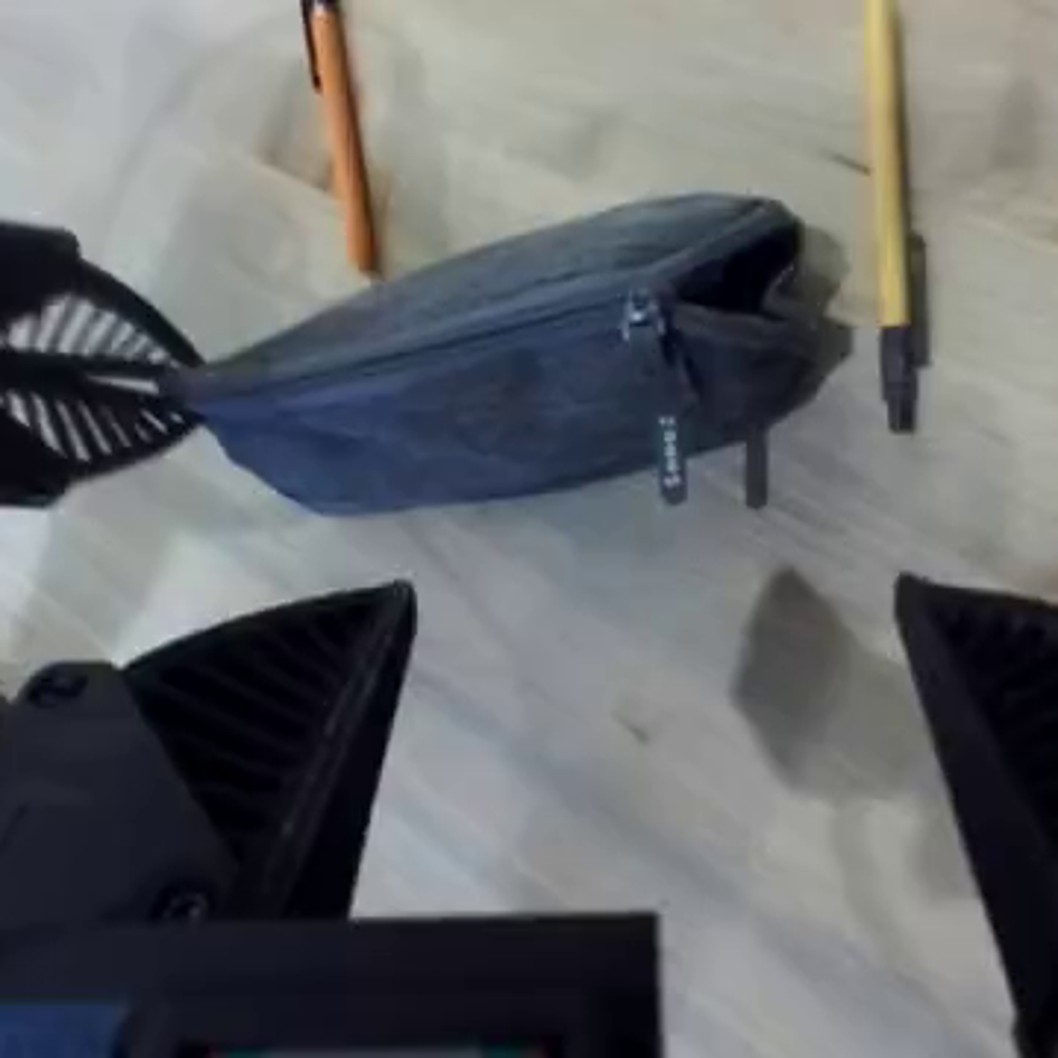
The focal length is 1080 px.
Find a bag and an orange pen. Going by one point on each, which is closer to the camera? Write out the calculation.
Bag: at (606, 348), depth ≈ 31.0 cm
Orange pen: at (345, 145), depth ≈ 43.9 cm
Comparison: 31.0 < 43.9
Closer: bag
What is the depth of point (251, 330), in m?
0.465
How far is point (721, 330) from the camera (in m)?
0.305
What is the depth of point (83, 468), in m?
0.340
